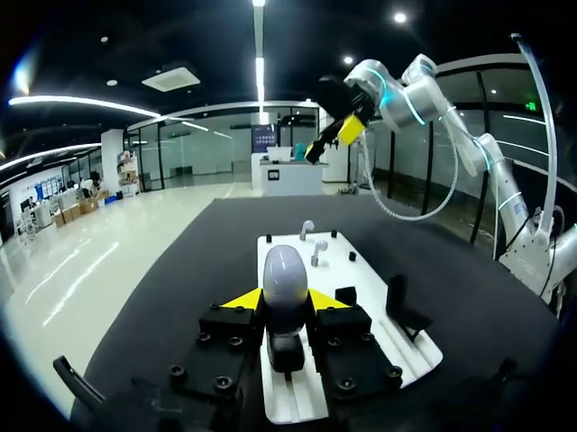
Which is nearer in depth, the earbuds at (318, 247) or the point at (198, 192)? the earbuds at (318, 247)
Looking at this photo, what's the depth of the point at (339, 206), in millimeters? 568 mm
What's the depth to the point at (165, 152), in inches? 168.5 in
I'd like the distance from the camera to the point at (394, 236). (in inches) 14.2 in
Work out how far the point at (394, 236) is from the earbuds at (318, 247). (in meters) 0.210 m
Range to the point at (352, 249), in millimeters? 303 mm
